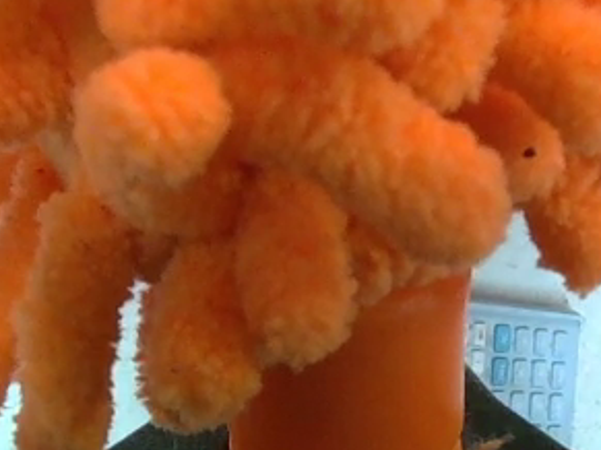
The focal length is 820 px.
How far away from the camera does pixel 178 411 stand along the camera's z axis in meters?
0.06

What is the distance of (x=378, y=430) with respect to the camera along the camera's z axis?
0.243 feet

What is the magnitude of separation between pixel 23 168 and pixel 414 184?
0.03m

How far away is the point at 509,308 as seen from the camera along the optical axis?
1.062 ft

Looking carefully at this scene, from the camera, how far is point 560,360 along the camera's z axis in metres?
0.33

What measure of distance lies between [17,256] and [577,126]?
46mm

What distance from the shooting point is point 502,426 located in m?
0.10

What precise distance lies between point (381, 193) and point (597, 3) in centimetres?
2.2

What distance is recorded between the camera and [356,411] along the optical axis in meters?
0.07

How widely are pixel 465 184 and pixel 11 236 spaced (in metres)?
0.04

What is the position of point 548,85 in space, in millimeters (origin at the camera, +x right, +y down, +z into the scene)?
(18, -10, 59)

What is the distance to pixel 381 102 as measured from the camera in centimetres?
5.5

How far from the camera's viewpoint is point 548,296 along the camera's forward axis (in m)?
0.35

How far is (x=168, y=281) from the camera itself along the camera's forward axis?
0.201 ft

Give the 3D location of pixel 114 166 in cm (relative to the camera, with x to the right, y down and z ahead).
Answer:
(-1.2, -0.4, 5.5)

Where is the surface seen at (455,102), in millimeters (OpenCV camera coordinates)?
(11, -9, 58)
